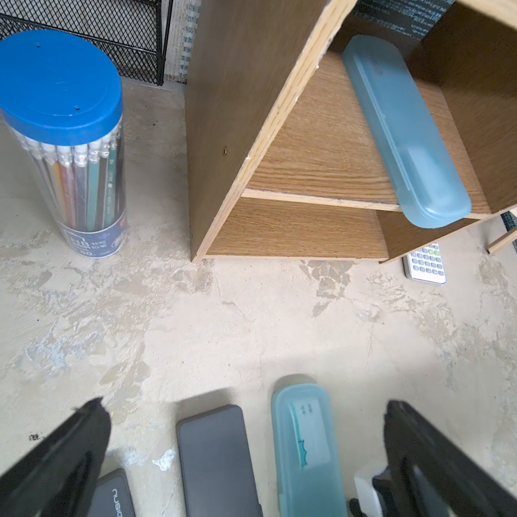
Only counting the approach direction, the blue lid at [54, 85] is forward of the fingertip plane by 12.1 cm.
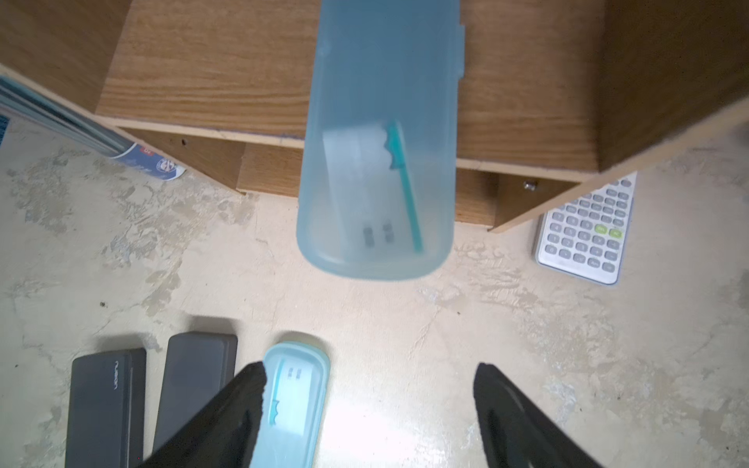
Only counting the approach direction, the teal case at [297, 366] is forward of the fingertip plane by 13.2 cm.
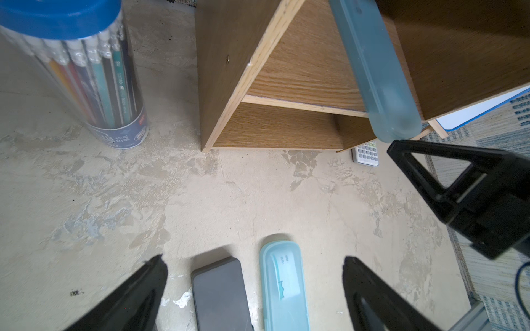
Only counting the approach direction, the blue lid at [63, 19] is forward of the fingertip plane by 5.1 cm.
